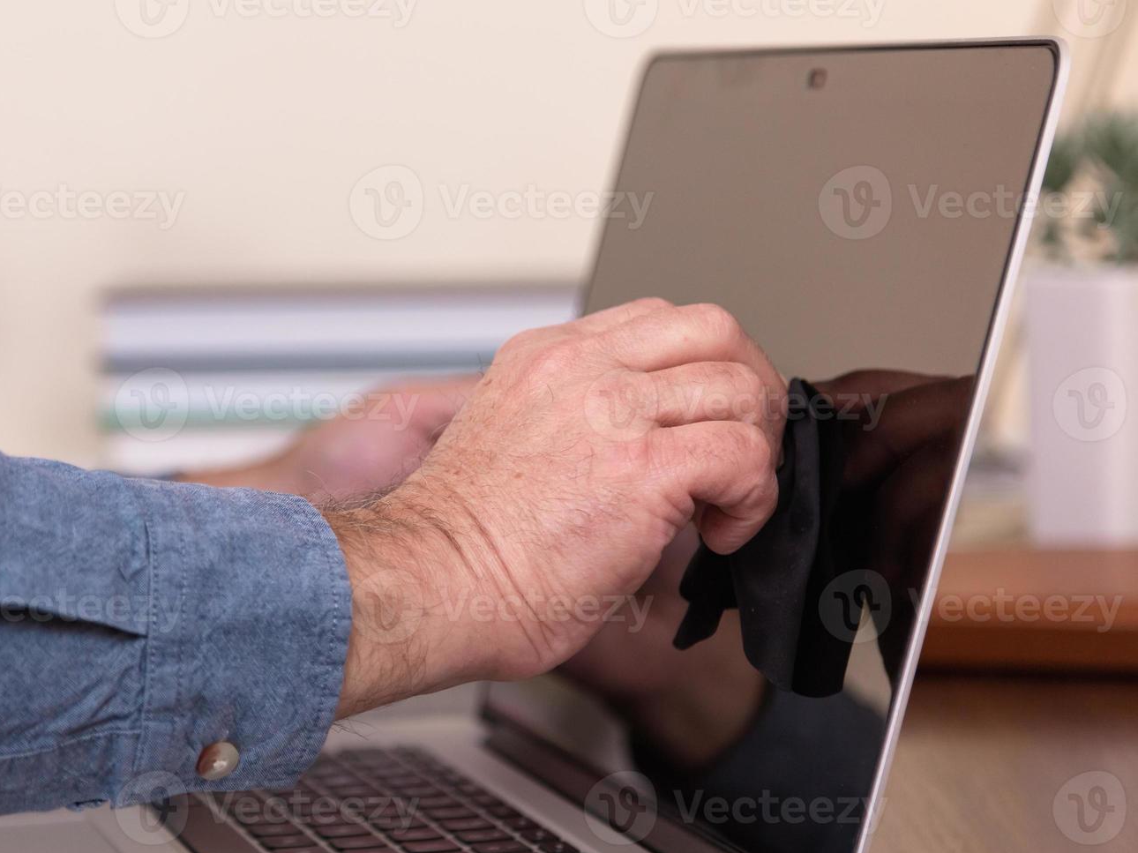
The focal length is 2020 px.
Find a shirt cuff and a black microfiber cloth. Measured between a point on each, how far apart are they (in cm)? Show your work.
Shirt cuff: pixel (237, 639), depth: about 67.9 cm
Black microfiber cloth: pixel (783, 564), depth: about 74.6 cm
Difference across the image: about 19.5 cm
Depth difference = 74.6 - 67.9 = 6.7 cm
Distance = sqrt(difference across the image^2 + depth difference^2) = sqrt(19.5^2 + 6.7^2) = 20.6 cm
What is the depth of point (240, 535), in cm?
68.9
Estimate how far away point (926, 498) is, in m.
0.73
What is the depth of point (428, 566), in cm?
71.0
